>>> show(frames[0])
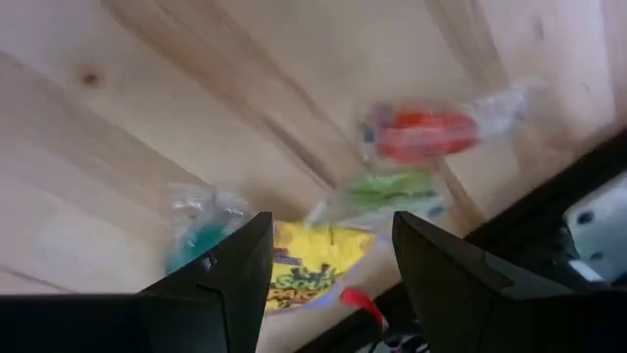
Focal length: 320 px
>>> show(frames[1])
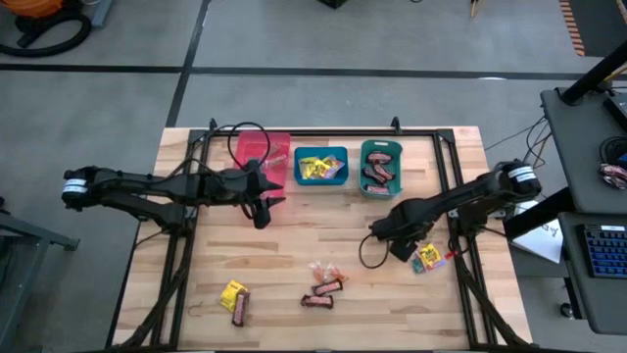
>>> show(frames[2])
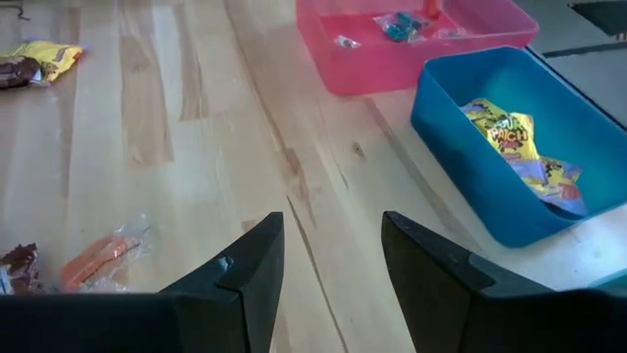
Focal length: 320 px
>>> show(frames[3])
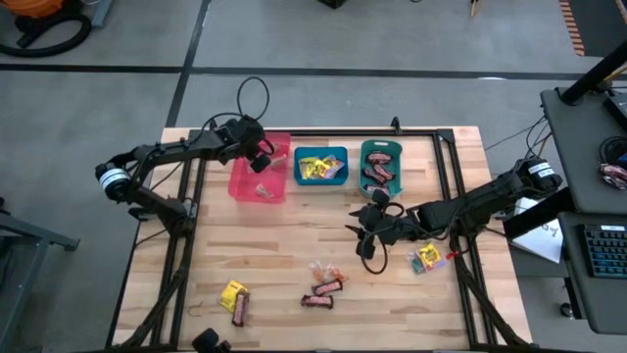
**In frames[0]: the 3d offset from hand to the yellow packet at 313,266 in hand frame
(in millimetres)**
left by 10 mm, down by 42 mm, forward by 36 mm

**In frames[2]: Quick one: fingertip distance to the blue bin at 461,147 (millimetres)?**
211 mm

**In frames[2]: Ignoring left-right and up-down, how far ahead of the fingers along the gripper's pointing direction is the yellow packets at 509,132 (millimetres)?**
183 mm

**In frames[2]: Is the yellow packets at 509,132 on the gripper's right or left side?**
right

